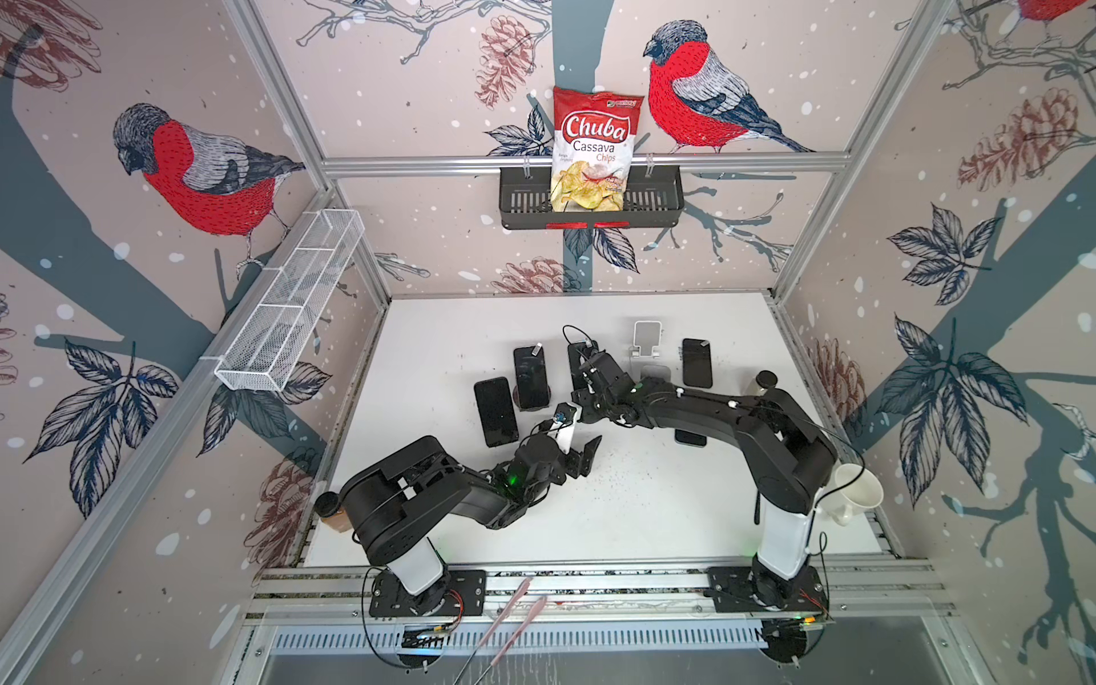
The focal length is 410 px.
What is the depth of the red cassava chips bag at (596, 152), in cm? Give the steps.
Actual size ≈ 23.4 cm
Edge pixels: (594, 211), (597, 92)
Apparent size = √((597 - 594)² + (211 - 92)²) = 119 px
Distance from the camera = focal length · actual size / apparent size = 410 · 23.4 / 119 = 80.6 cm
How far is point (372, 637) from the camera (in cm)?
70.7
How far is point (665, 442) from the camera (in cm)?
93.6
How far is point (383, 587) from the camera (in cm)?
74.5
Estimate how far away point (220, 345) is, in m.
0.66
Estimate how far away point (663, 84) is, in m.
0.86
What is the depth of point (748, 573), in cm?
75.6
